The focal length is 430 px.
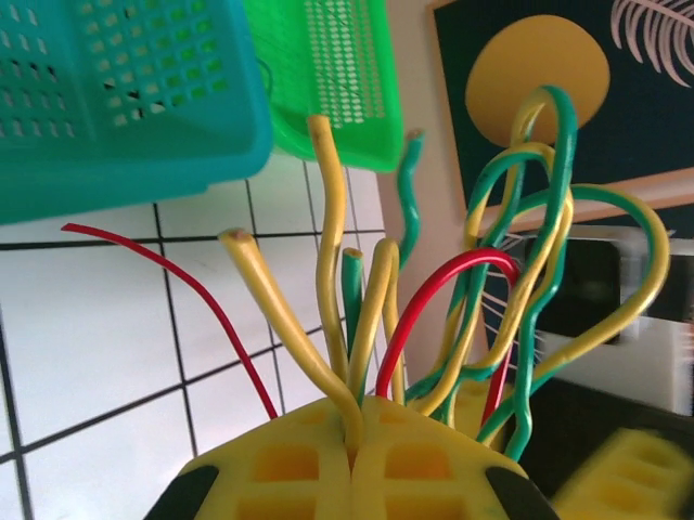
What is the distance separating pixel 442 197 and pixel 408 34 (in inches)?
10.23

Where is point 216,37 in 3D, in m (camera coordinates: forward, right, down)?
(0.230, -0.069, -0.121)

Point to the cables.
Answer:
[409, 312]

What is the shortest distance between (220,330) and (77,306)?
11.0 cm

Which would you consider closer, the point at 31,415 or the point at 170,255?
the point at 31,415

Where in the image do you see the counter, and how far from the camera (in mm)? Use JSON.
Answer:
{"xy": [98, 336], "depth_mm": 246}

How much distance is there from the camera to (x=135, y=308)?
10.57 inches

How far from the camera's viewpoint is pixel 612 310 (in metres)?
0.153

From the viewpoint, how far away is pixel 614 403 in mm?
158

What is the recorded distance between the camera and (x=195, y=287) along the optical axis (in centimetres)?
31.2

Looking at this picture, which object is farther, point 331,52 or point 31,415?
point 331,52

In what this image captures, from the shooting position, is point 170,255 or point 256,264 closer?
point 256,264

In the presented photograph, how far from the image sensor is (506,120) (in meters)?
0.606

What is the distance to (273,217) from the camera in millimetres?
406

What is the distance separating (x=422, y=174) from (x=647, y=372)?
540 millimetres

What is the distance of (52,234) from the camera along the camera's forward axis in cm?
23.1

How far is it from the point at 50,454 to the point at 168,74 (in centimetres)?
21.2

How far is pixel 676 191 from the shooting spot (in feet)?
1.706

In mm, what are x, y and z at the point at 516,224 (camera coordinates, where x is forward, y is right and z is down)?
(610, 245, -54)
